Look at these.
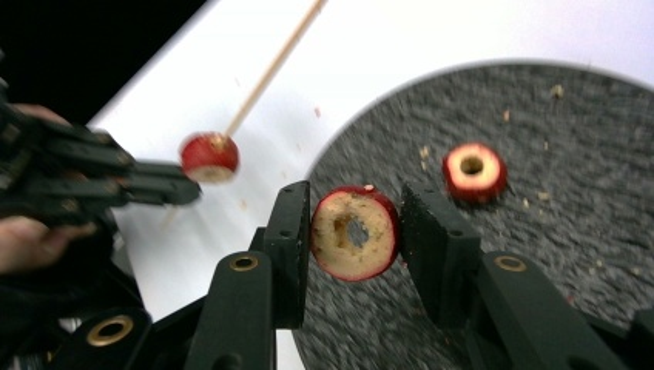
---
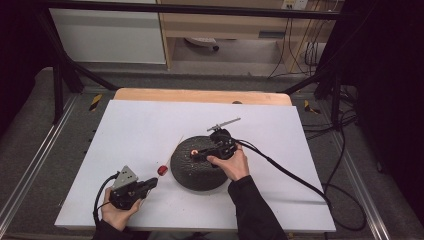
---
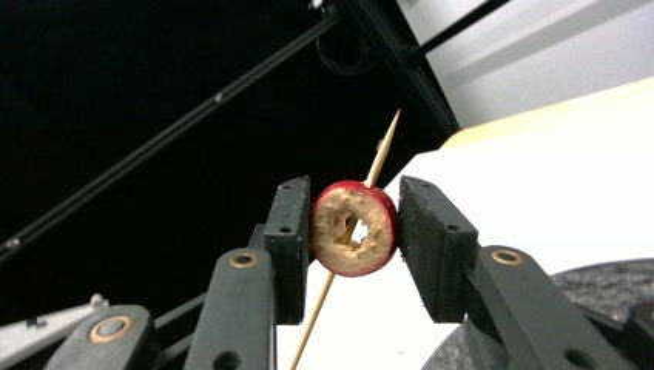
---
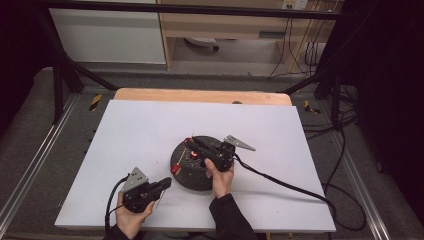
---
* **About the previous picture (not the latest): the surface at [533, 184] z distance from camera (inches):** 12.1
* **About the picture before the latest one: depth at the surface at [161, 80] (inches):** 45.6
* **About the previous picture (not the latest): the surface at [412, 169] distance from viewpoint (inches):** 22.0
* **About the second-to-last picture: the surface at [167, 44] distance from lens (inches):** 46.1
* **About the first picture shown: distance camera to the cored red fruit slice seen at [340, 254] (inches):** 4.1
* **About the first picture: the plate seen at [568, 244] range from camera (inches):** 6.0
